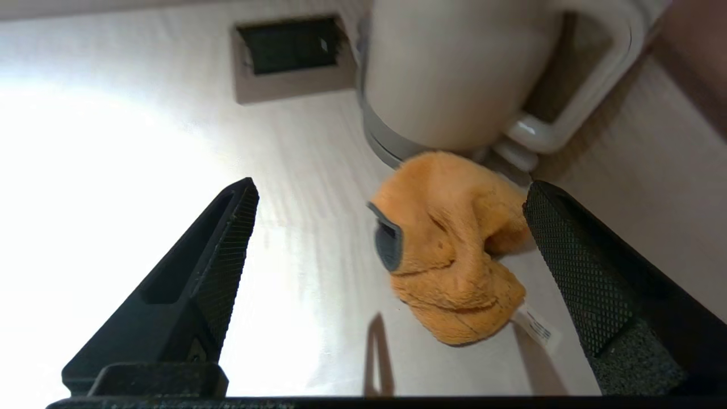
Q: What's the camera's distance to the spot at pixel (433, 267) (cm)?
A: 26.8
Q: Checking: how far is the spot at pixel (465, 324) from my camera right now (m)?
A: 0.270
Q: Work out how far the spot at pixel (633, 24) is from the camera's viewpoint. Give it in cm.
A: 19.2
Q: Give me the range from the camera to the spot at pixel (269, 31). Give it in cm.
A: 39.8
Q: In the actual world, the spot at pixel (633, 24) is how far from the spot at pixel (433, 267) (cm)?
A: 18.4
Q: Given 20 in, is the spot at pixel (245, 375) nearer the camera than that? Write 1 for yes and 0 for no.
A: 1
